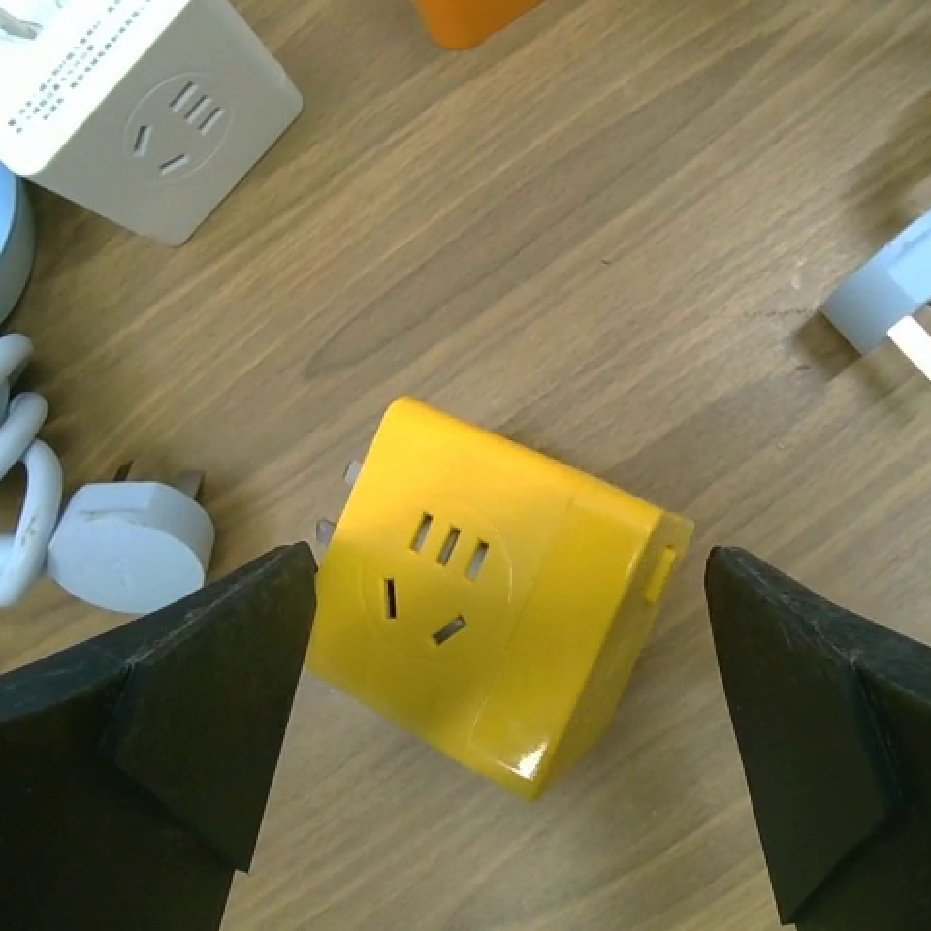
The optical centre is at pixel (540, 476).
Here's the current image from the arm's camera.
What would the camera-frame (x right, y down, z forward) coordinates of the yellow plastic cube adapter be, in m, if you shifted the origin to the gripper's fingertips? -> -0.002, 0.010, -0.011
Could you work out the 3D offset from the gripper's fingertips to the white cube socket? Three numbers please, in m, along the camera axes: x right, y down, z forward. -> -0.086, -0.097, 0.010
